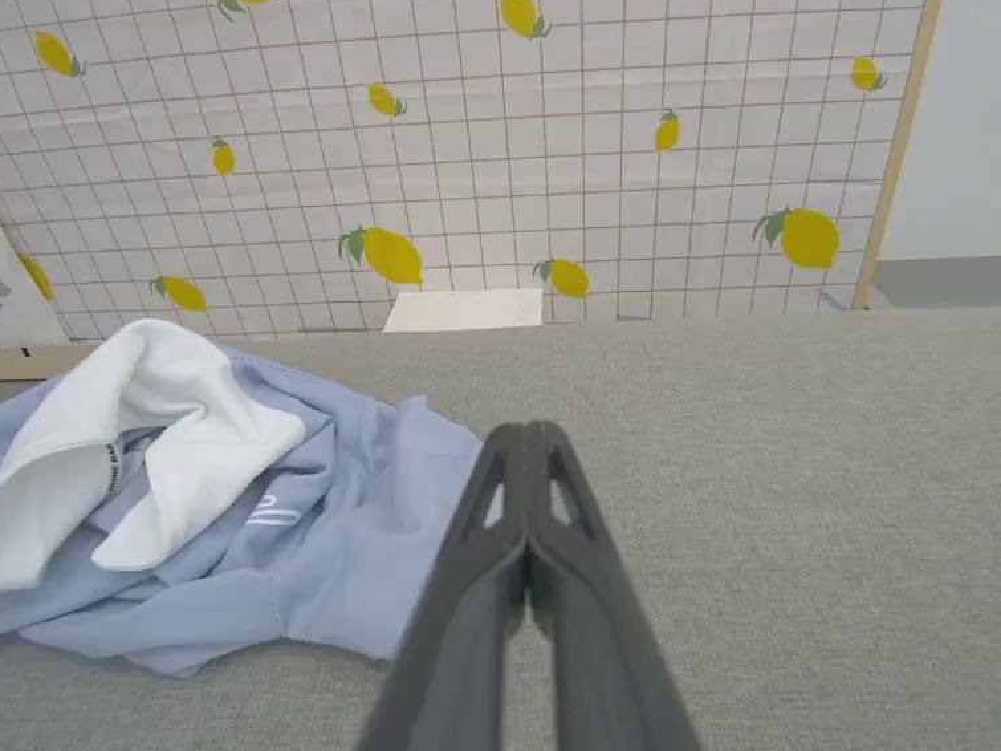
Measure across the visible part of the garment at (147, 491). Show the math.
Actual size ≈ 15.2 cm
Edges: (136, 323), (160, 671)
Size in pixels = √((160 − 136)² + (671 − 323)²) = 349 px
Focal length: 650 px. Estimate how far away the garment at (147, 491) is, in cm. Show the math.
Distance = focal length × actual size / size in pixels = 650 × 15.2 / 349 = 28.3 cm
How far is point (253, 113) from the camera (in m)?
0.82
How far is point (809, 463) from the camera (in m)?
0.31
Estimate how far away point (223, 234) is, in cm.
92.7
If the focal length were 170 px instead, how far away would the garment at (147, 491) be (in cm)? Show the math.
Distance = focal length × actual size / size in pixels = 170 × 15.2 / 349 = 7.4 cm
